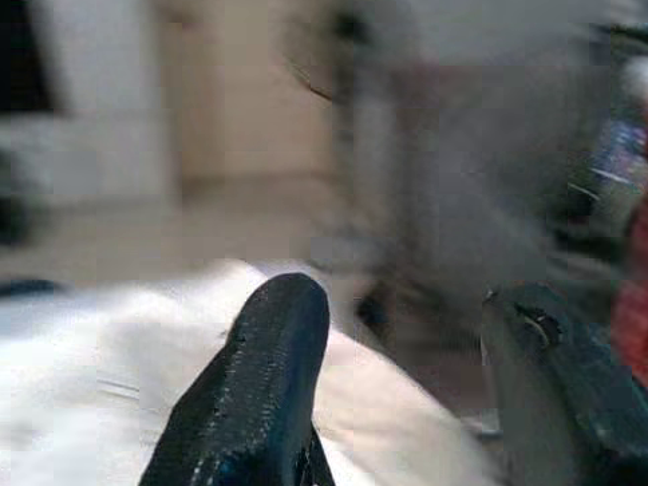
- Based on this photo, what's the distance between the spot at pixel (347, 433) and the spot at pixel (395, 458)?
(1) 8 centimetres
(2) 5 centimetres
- 2
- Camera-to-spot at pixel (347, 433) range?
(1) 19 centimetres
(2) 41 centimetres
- 2
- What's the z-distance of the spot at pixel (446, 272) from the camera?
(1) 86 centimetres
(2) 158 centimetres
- 1
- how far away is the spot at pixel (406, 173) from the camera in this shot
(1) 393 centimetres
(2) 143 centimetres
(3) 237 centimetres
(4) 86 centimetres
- 4
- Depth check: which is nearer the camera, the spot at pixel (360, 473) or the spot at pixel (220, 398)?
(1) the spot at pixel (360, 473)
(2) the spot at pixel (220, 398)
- 2
